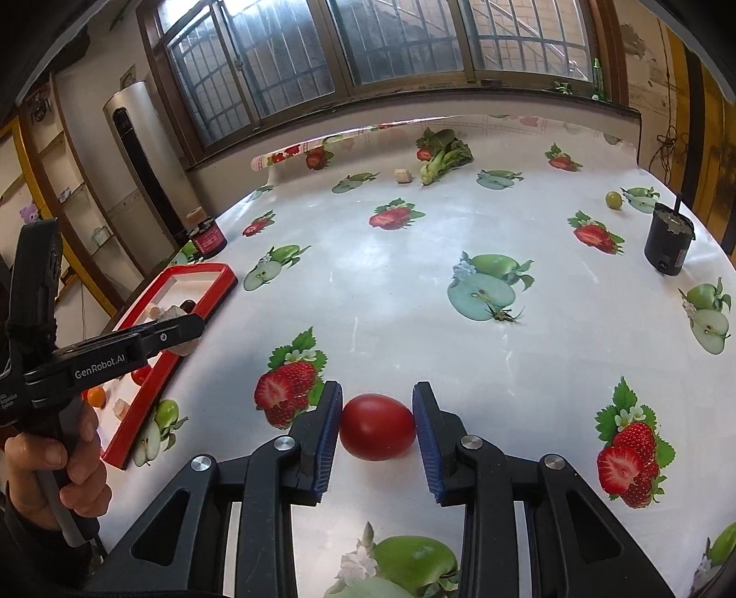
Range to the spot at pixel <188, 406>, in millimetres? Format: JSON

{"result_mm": 227}

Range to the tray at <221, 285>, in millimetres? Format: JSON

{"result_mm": 322}

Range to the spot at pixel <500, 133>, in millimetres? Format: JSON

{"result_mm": 433}

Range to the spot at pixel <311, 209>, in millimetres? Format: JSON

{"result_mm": 454}

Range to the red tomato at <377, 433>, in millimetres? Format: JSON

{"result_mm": 109}

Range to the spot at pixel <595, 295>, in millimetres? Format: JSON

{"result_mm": 202}

